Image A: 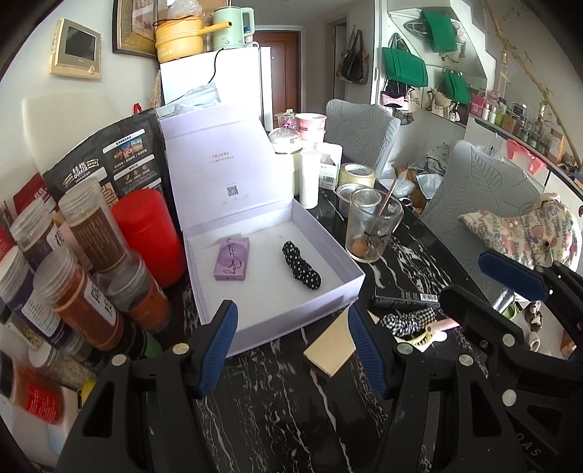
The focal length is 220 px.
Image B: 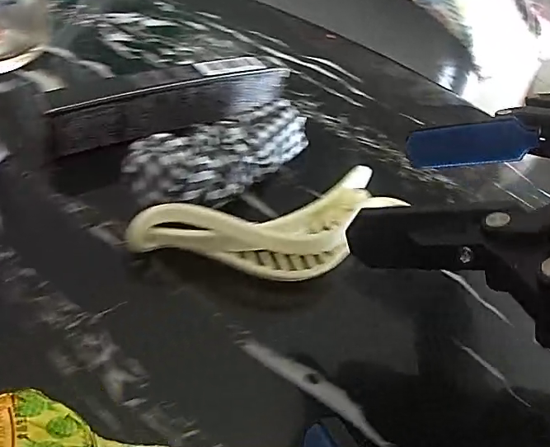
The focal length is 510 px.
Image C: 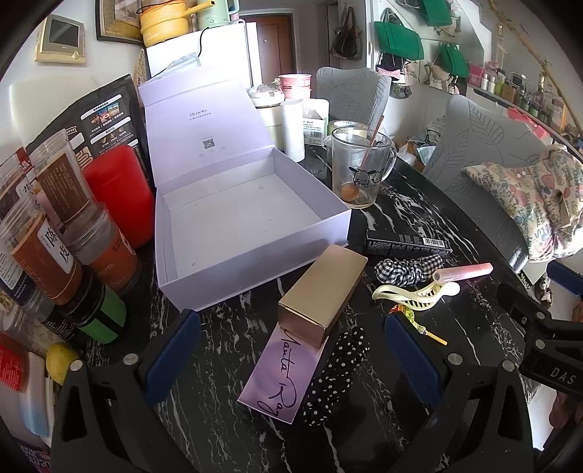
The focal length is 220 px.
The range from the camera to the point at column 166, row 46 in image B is twelve inches.
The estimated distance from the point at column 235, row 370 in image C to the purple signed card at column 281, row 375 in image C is two inches.
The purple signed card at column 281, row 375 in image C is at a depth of seven inches.
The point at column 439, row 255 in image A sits fifteen inches from the camera.
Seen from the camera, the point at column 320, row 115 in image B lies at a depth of eleven inches.
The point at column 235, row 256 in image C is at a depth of eight inches.
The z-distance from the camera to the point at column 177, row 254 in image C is eleven inches.
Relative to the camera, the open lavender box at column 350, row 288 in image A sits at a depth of twelve inches.
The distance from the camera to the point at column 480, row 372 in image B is seven inches.
